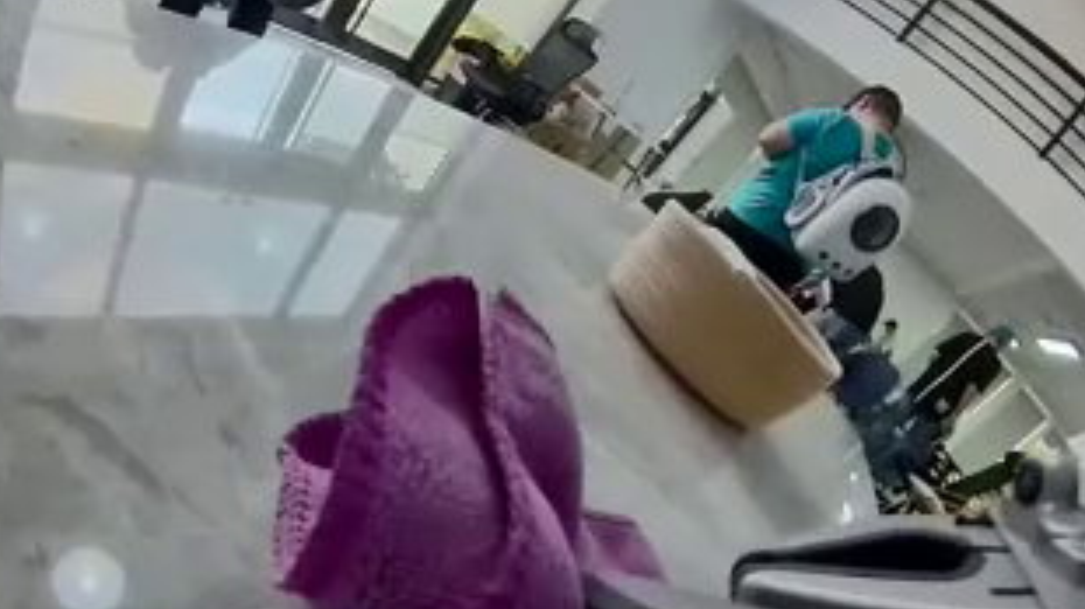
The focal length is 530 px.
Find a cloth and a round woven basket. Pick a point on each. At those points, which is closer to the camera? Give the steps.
Cloth: at (824, 141), depth ≈ 171.3 cm
Round woven basket: at (722, 327), depth ≈ 38.3 cm
Depths: 38.3 < 171.3
Closer: round woven basket
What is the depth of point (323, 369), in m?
0.19
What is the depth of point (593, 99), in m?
4.21
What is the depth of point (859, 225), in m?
1.53
